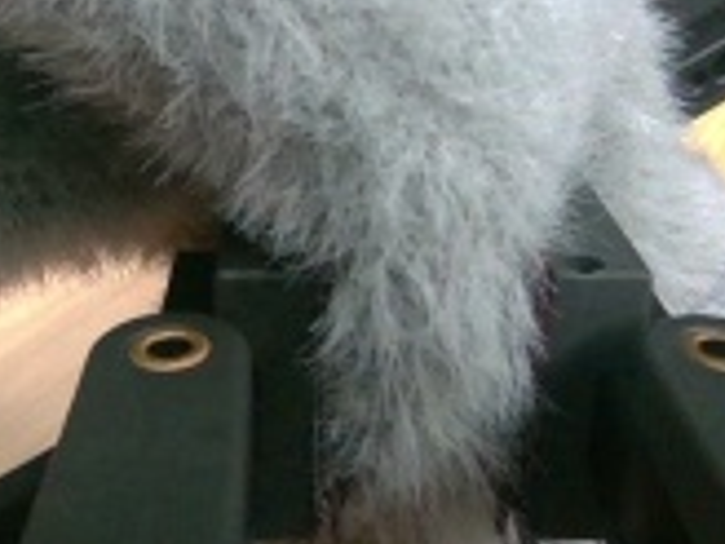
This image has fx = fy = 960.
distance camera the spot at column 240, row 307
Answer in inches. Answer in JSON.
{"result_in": 3.2}
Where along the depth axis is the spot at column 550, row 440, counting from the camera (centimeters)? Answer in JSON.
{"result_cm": 8.4}
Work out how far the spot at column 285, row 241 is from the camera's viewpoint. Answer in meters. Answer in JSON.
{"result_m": 0.081}
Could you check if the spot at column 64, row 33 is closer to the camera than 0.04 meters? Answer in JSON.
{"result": false}
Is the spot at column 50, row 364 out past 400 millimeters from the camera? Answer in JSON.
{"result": false}
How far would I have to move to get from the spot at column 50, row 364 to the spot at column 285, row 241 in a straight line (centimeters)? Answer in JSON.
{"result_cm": 22.4}
